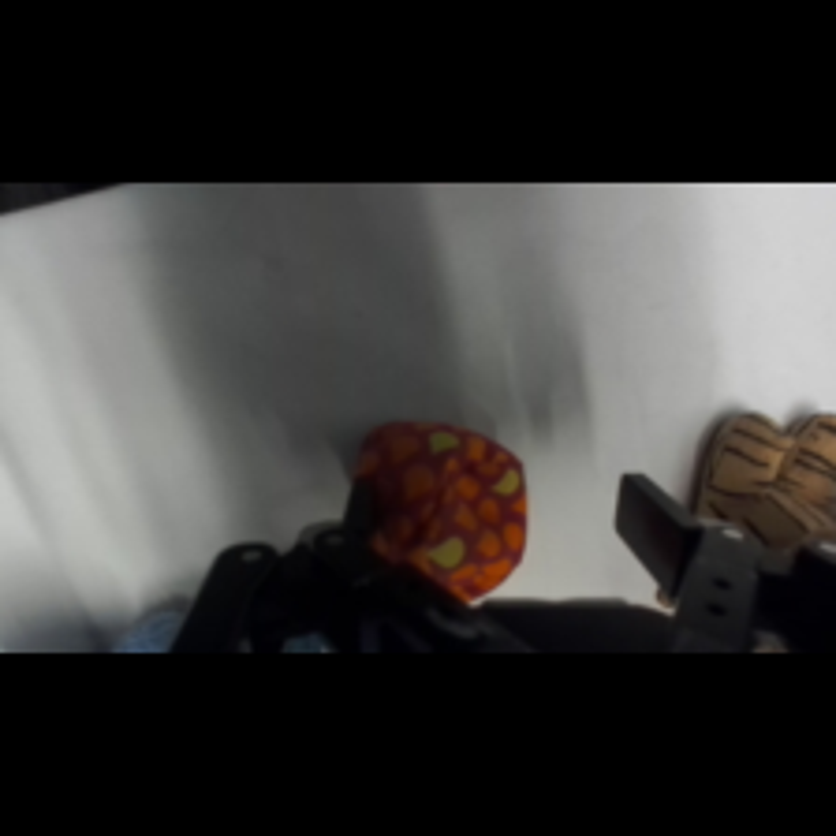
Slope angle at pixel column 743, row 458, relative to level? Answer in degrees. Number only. 33
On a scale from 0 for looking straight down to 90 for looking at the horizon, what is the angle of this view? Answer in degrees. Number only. 14
